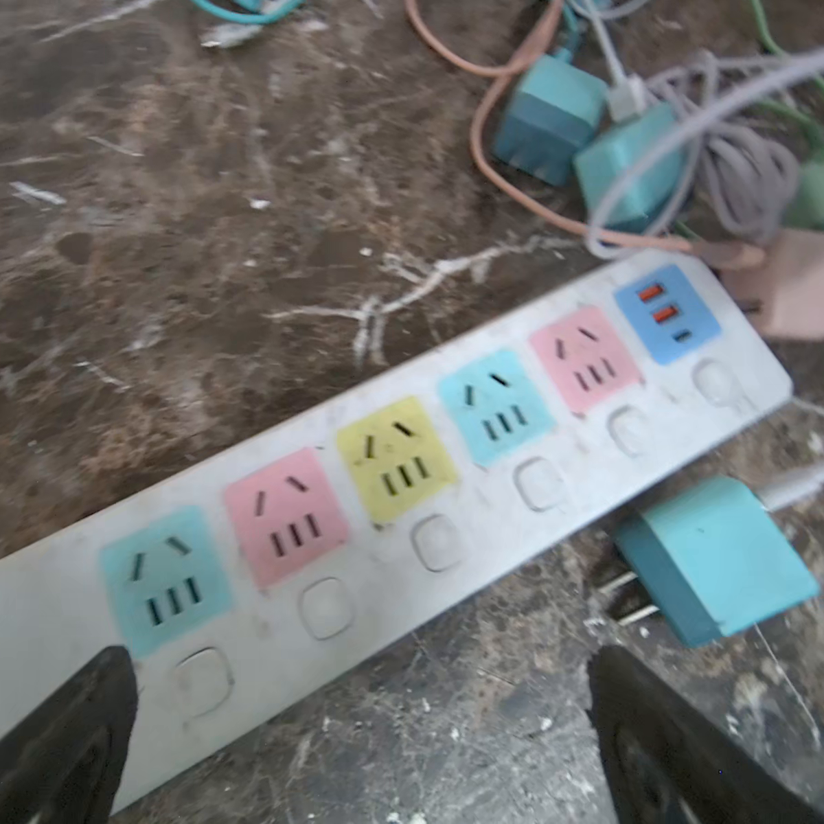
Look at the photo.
- Tell me the gap between the fingertips and the teal plug at 716,560. Give it in cm. Round it. Return JSON.
- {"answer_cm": 14}
